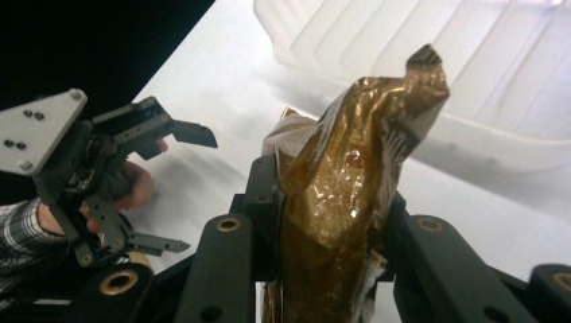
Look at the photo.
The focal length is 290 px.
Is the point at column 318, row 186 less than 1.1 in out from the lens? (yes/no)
no

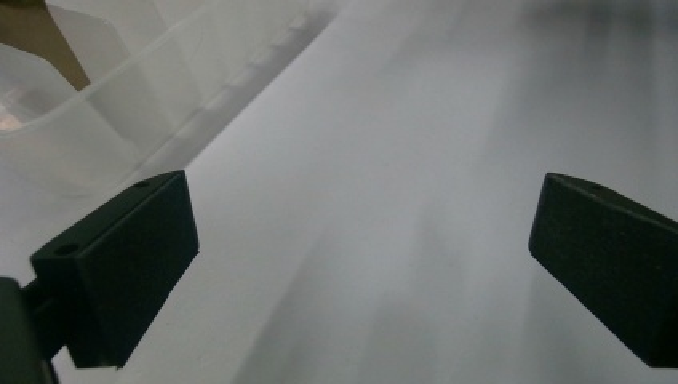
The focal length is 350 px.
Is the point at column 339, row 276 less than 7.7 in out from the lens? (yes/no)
yes

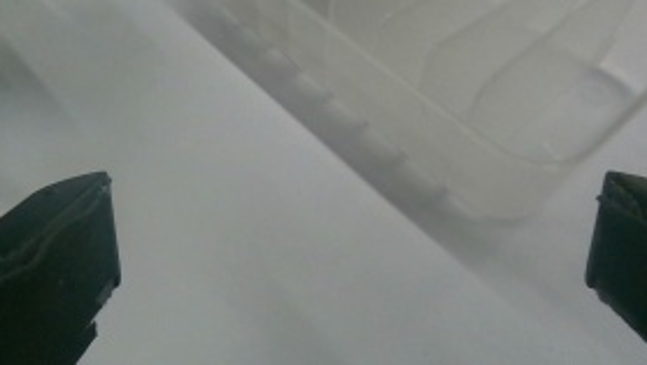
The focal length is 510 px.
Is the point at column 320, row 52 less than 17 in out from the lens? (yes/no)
yes

